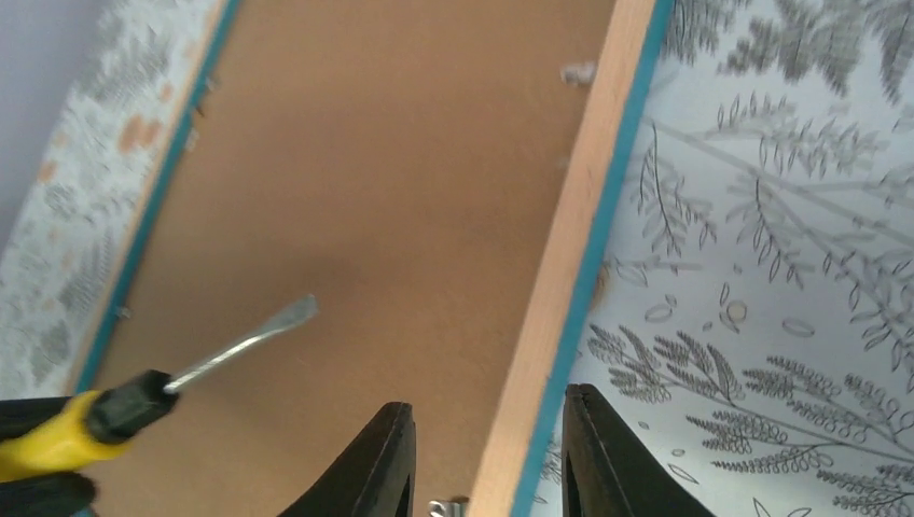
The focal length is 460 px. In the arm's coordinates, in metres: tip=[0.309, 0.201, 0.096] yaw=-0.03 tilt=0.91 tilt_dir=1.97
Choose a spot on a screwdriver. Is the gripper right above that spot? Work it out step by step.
Screwdriver: at (84, 436)
Spot straight below the gripper: (570, 429)
Offset right in the picture: about -0.098 m
Offset up in the picture: about -0.002 m
Picture right, in the arm's axes = (cos(yaw), sin(yaw)) = (cos(-0.03), sin(-0.03)) = (1.000, -0.030)
Picture up, in the arm's axes = (-sin(yaw), cos(yaw)) = (0.030, 1.000)
Move = offset right * picture right + offset up * picture up = -0.098 * (1.000, -0.030) + (-0.002) * (0.030, 1.000) = (-0.098, 0.001) m
New position = tip + move = (0.309, 0.201) + (-0.098, 0.001) = (0.211, 0.202) m
Length of the move = sqrt((-0.098)^2 + 0.001^2) = 0.098 m
Lined up (within 0.02 m)? 0.098 >= 0.02, so no
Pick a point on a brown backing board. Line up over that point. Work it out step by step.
Brown backing board: at (363, 193)
Spot straight below the gripper: (570, 429)
Offset right in the picture: about -0.094 m
Offset up in the picture: about 0.111 m
Picture right, in the arm's axes = (cos(yaw), sin(yaw)) = (cos(-0.03), sin(-0.03)) = (1.000, -0.030)
Picture up, in the arm's axes = (-sin(yaw), cos(yaw)) = (0.030, 1.000)
Move = offset right * picture right + offset up * picture up = -0.094 * (1.000, -0.030) + 0.111 * (0.030, 1.000) = (-0.091, 0.114) m
New position = tip + move = (0.309, 0.201) + (-0.091, 0.114) = (0.218, 0.315) m
Length of the move = sqrt((-0.091)^2 + 0.114^2) = 0.146 m
Lined up to begin with (within 0.02 m)? 0.146 >= 0.02, so no
